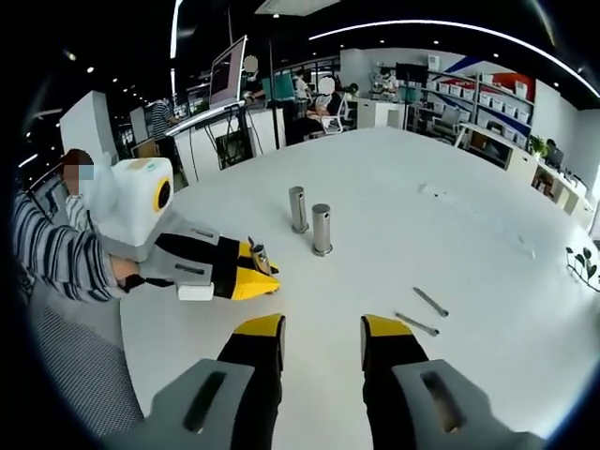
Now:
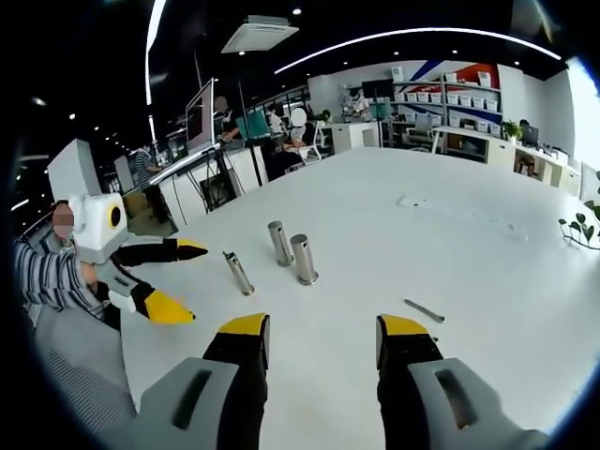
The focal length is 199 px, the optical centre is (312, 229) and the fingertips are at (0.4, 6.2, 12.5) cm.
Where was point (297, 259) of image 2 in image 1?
[315, 229]
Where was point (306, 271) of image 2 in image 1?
[321, 241]
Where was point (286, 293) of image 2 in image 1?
[299, 264]
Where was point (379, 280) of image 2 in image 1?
[392, 264]
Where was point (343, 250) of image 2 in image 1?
[361, 227]
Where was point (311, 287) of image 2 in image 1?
[325, 259]
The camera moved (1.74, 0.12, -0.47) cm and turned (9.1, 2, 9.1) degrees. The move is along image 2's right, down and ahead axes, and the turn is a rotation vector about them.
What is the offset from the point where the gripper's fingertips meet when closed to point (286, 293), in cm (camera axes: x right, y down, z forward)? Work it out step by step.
Same point in image 1: (299, 264)
Lens distortion: small
With the camera's turn undone = (299, 264) rotated by (-9.1, -2, -9.1) degrees = (300, 300)
Shift in x = 300 - 286 = 14 px
Pixels from centre = 300 - 312 = -12 px
Depth = (focal length * move right - pixels from centre * move ahead) / shift = (199 * 1.74 - (-12) * (-0.47)) / 14 = (346.26 - 5.64) / 14 = 340.62 / 14 = 24.3 cm
Right of the camera ≈ -3.3 cm
Down from the camera ≈ 8.2 cm
From the fingertips = (right, down, depth) - fingertips = (-3.3, 8.2, 24.3) - (0.4, 6.2, 12.5) = (-3.7, 2.0, 11.8) cm
Between the fingers? no
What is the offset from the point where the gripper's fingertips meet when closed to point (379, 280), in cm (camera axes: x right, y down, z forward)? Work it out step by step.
Same point in image 1: (392, 264)
Lens distortion: too large to triangulate
Depth ≈ 23.0 cm
Right of the camera ≈ 8.2 cm
Down from the camera ≈ 6.3 cm
From the fingertips = (right, down, depth) - fingertips = (8.2, 6.3, 23.0) - (0.4, 6.2, 12.5) = (7.8, 0.1, 10.5) cm
Between the fingers? no
